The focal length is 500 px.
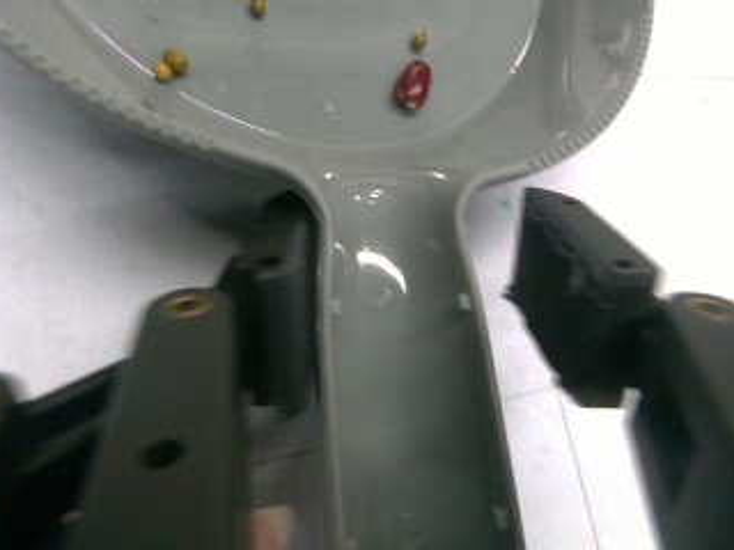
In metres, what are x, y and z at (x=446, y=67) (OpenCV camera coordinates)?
(0.020, -0.053, 0.127)

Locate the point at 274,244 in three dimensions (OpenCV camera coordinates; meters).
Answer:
(-0.014, -0.005, 0.074)

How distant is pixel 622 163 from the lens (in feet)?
0.498

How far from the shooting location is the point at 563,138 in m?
0.102

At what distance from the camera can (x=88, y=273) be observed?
10.1 cm

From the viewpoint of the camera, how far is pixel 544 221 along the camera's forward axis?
0.080 m

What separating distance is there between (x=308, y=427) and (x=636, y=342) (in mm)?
65

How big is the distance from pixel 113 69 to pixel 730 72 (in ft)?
0.679

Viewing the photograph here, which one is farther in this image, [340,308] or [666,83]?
[666,83]

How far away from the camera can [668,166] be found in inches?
6.20

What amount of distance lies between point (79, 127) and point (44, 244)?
1.04 inches

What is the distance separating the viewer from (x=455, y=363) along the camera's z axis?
0.258 ft

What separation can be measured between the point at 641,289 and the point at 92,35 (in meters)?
0.109

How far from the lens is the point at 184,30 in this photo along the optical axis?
4.28 inches

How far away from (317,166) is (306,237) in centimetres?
2.8

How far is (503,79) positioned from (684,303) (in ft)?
0.274

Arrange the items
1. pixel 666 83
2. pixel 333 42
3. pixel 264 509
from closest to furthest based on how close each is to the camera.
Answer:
pixel 264 509 < pixel 333 42 < pixel 666 83

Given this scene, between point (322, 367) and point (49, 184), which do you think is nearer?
point (322, 367)

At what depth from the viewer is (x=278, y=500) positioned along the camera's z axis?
0.101m

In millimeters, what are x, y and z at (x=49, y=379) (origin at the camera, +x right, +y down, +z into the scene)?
(-59, 19, 94)

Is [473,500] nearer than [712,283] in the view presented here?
Yes

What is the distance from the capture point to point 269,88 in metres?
0.111

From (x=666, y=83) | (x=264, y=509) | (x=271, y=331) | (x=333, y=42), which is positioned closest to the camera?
(x=271, y=331)
